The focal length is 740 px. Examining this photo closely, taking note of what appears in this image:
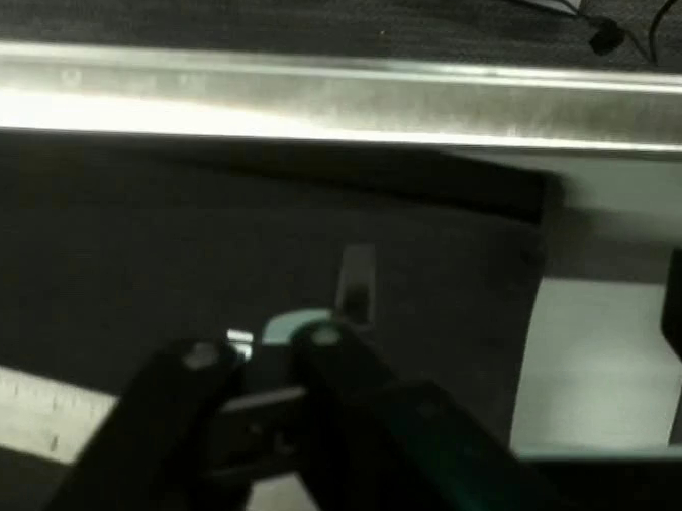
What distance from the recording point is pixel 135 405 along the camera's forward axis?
4.12 inches

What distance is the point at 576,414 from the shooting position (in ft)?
0.864

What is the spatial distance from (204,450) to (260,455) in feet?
0.054

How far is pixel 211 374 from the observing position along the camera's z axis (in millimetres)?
111

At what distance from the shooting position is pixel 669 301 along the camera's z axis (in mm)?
163

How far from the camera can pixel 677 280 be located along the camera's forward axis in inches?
6.27

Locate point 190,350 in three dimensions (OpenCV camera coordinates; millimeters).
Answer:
(-23, 15, 116)

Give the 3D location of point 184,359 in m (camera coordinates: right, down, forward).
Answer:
(-0.023, 0.016, 0.114)

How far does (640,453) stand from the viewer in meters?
0.095

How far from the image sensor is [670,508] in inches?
3.31

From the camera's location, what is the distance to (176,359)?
115 millimetres

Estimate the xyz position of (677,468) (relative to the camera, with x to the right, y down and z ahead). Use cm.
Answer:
(4.3, 2.7, 9.1)

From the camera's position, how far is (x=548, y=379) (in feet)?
0.862
